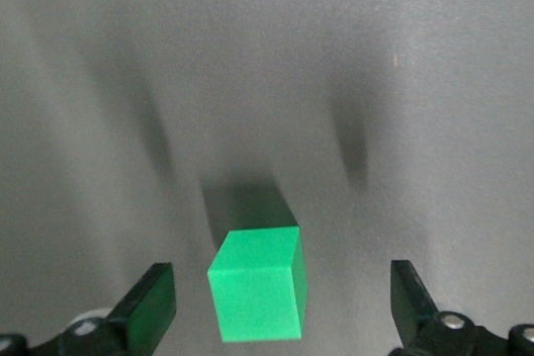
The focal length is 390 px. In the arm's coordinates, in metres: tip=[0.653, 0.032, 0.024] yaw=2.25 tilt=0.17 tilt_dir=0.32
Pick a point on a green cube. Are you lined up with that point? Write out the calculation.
Green cube: at (257, 283)
Going straight down, the gripper lands at: (283, 289)
Offset right in the picture ≈ -0.009 m
Offset up in the picture ≈ 0.008 m
Picture right, in the arm's axes = (cos(yaw), sin(yaw)) = (cos(2.25), sin(2.25)) = (-0.628, 0.778)
Picture up, in the arm's axes = (-sin(yaw), cos(yaw)) = (-0.778, -0.628)
Move = offset right * picture right + offset up * picture up = -0.009 * (-0.628, 0.778) + 0.008 * (-0.778, -0.628) = (-0.001, -0.012) m
Target = tip + move = (0.653, 0.032) + (-0.001, -0.012) = (0.652, 0.020) m
Length of the move = sqrt((-0.001)^2 + (-0.012)^2) = 0.012 m
Lined up (within 0.02 m)? 0.012 < 0.02, so yes
